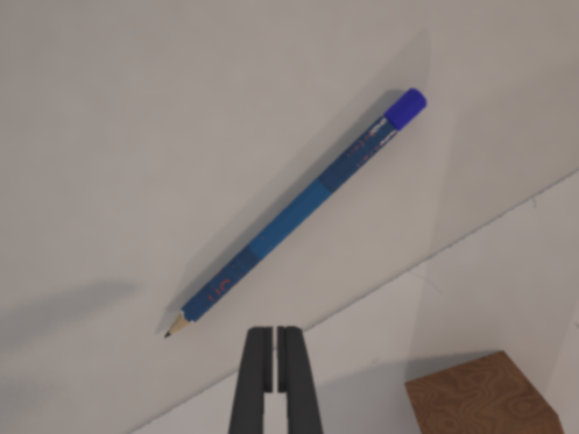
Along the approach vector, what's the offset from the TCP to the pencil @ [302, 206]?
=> 52 mm
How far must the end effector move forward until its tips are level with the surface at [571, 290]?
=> 37 mm
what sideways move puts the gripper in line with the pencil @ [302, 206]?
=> 11 mm to the right
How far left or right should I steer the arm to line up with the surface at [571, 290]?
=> 119 mm to the right
